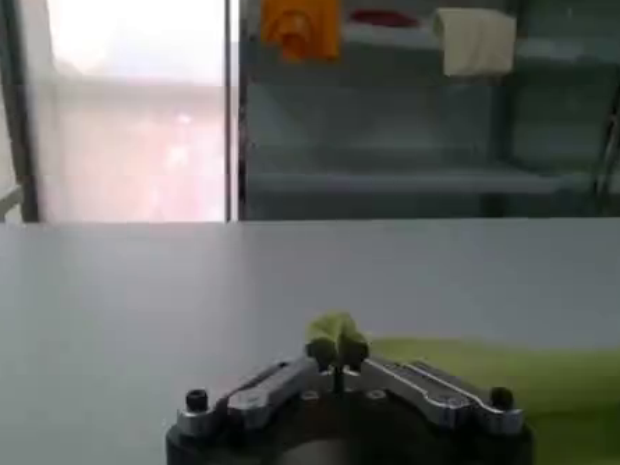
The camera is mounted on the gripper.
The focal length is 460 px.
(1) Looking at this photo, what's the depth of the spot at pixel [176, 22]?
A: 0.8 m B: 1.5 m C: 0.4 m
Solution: B
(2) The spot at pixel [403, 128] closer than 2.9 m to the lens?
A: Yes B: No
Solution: A
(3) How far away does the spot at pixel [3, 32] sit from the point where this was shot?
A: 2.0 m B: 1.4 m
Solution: B
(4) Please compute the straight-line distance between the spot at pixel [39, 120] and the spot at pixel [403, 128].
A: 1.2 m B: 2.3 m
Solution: A
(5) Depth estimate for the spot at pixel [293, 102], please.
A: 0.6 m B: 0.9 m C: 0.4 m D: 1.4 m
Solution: D
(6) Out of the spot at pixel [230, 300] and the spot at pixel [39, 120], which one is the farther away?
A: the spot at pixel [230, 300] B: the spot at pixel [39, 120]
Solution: B
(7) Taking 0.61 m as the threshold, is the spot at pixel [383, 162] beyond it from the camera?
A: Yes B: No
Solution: A
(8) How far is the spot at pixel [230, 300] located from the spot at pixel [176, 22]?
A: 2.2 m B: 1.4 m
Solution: B
